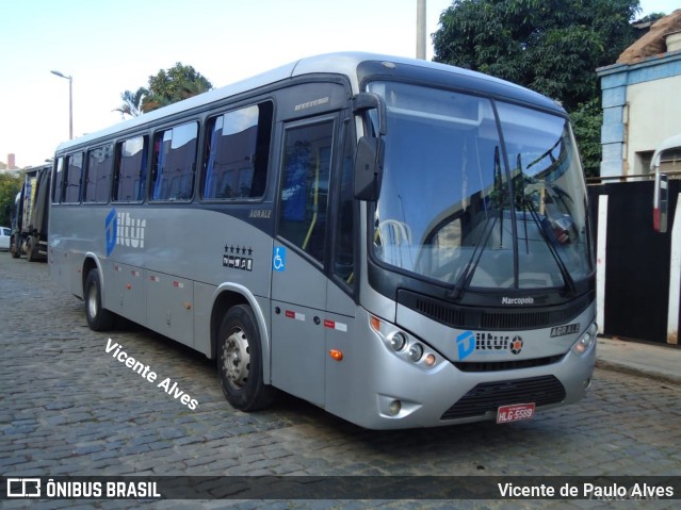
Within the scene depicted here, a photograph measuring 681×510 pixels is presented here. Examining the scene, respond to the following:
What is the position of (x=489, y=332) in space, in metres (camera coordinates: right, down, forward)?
(1.08, 0.56, 4.70)

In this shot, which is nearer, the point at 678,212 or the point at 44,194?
the point at 678,212

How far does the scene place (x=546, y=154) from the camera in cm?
544

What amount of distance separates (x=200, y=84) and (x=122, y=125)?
936 inches

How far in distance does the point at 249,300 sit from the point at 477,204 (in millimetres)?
2361

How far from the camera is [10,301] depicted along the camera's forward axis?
1390 cm

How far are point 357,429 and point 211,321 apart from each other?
1982 mm

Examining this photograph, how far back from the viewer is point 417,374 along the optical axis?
4.45m

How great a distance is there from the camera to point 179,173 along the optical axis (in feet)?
25.7

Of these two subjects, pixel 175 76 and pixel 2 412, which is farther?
pixel 175 76

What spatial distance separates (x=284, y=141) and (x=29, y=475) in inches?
130

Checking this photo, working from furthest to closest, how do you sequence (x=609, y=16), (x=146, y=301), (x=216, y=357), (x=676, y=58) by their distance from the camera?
1. (x=609, y=16)
2. (x=676, y=58)
3. (x=146, y=301)
4. (x=216, y=357)

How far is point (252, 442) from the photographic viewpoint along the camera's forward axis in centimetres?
542

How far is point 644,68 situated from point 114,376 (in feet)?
38.0

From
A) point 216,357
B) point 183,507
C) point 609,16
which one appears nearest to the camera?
point 183,507

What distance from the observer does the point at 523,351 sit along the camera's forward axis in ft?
16.0

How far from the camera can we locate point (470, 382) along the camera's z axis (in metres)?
4.60

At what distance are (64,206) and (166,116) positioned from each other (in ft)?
16.9

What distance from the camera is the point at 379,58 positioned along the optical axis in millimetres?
5063

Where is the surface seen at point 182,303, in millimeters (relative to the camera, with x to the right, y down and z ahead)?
(-1822, 566, 7491)

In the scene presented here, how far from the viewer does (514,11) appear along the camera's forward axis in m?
18.7

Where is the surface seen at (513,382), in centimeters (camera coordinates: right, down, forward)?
(128, 95, 483)

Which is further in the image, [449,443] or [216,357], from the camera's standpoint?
[216,357]
